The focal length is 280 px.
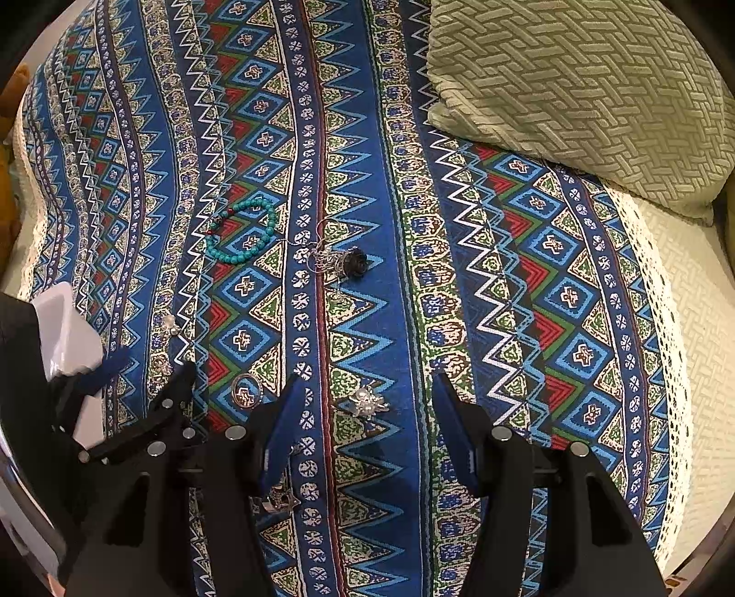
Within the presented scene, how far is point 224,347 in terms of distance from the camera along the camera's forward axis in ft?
0.56

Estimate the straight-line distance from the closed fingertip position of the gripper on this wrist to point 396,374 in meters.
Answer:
0.03

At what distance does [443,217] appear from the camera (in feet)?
0.58

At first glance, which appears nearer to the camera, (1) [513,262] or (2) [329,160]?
(1) [513,262]

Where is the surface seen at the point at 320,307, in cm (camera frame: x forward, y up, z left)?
(16.9, -0.1, 2.7)

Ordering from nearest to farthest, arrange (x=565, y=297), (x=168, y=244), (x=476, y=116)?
1. (x=565, y=297)
2. (x=476, y=116)
3. (x=168, y=244)

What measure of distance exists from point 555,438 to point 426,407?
8.1 cm

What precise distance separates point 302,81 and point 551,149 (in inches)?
8.66

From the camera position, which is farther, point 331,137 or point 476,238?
point 331,137

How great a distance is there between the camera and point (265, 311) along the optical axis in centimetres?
17.5

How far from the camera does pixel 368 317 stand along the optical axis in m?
0.16

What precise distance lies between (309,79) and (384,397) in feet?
0.86

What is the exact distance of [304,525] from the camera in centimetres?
12.7

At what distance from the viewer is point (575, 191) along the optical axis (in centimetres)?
16.5

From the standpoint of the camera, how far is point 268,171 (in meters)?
0.21

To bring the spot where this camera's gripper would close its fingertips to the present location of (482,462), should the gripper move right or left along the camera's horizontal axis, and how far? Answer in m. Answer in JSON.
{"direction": "right", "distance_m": 0.032}

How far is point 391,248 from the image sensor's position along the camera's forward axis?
6.87 inches

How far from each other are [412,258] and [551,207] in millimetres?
116

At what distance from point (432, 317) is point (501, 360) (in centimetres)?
4.7

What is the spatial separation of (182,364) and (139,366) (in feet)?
0.19

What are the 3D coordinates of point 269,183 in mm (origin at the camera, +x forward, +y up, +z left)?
(211, 102, 80)

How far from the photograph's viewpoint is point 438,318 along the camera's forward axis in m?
0.16

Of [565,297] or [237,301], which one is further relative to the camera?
[237,301]

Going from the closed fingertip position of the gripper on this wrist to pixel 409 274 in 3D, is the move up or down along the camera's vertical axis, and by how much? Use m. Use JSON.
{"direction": "up", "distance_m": 0.055}

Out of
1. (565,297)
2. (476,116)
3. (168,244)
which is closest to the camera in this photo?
(565,297)

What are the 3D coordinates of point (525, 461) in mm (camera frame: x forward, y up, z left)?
(61, -43, -44)

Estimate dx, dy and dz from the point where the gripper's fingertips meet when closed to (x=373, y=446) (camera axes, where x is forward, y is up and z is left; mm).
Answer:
(10, -39, -3)
